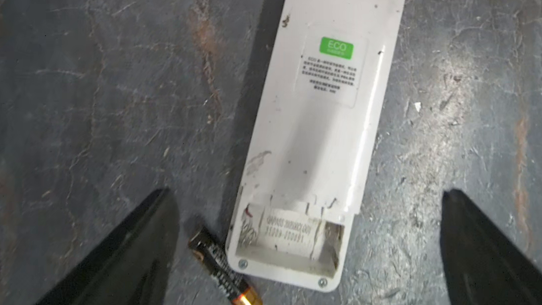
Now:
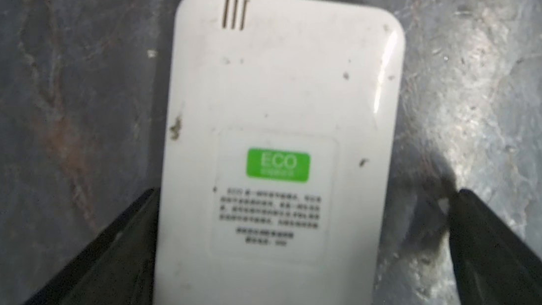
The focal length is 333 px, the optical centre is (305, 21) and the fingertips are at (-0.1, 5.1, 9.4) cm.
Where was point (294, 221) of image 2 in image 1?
[341, 80]
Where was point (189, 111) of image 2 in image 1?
[294, 12]
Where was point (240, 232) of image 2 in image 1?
[311, 82]
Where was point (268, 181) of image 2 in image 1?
[330, 56]
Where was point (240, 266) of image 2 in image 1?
[309, 101]
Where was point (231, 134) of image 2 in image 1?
[314, 28]
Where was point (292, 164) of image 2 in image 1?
[343, 48]
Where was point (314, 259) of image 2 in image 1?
[349, 103]
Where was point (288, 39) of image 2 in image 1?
out of view
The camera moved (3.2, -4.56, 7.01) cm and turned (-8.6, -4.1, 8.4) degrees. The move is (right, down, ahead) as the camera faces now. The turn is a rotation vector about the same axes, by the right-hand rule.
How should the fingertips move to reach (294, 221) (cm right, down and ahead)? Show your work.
In image 1: (341, 80)
Lens distortion: small
Without the rotation = (341, 80) rotated by (8.6, 4.1, -8.4) degrees = (369, 22)
Parallax in y = 22 − 221 = -199 px
Pixels from centre = 22 − 21 = 1 px
Depth = (focal length × move down − pixels from centre × move ahead) ÷ parallax = (333 × (-4.56) − 1 × 7.01) ÷ (-199) = (-1518.48 − 7.01) ÷ (-199) = -1525.49 ÷ (-199) = 7.7 cm
Right of the camera ≈ -0.3 cm
Down from the camera ≈ 4.3 cm
From the fingertips = (right, down, depth) − fingertips = (-0.3, 4.3, 7.7) − (-0.1, 5.1, 9.4) = (-0.2, -0.8, -1.7) cm
Between the fingers? maybe
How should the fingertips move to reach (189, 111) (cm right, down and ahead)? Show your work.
In image 1: (294, 12)
Lens distortion: small
Without the rotation = (294, 12) rotated by (8.6, 4.1, -8.4) degrees = (313, -38)
Parallax in y = -38 − 111 = -149 px
Pixels from centre = -38 − 21 = -59 px
Depth = (focal length × move down − pixels from centre × move ahead) ÷ parallax = (333 × (-4.56) − (-59) × 7.01) ÷ (-149) = (-1518.48 − (-413.59)) ÷ (-149) = -1104.89 ÷ (-149) = 7.4 cm
Right of the camera = (x − centre x) × depth ÷ focal length = (189 − 305) × 7.4 ÷ 333 = -2.6 cm
Down from the camera = (y − centre y) × depth ÷ focal length = (111 − 21) × 7.4 ÷ 333 = 2.0 cm
From the fingertips = (right, down, depth) − fingertips = (-2.6, 2.0, 7.4) − (-0.1, 5.1, 9.4) = (-2.5, -3.1, -2.0) cm
Between the fingers? no
